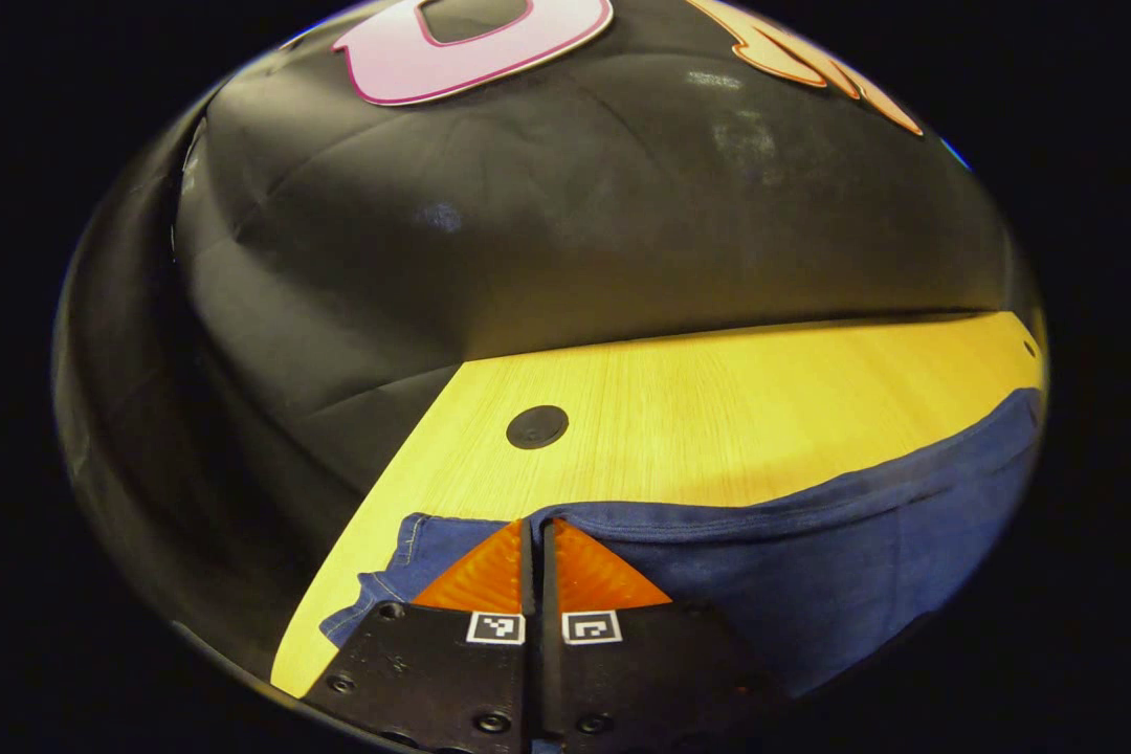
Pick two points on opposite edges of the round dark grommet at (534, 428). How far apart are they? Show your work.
Actual span: about 5.4 cm
Endpoints: (509, 441), (565, 413)
Apparent span = sqrt((565 - 509)^2 + (441 - 413)^2) = 63 px
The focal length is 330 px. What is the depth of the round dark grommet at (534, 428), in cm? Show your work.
Distance from the camera = focal length * actual span / apparent span = 330 * 5.4 / 63 = 28.3 cm
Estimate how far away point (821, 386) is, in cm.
21.1
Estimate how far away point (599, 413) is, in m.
0.27
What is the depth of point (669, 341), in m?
0.33
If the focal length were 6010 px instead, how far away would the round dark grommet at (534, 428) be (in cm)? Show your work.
Distance from the camera = focal length * actual span / apparent span = 6010 * 5.4 / 63 = 515.1 cm
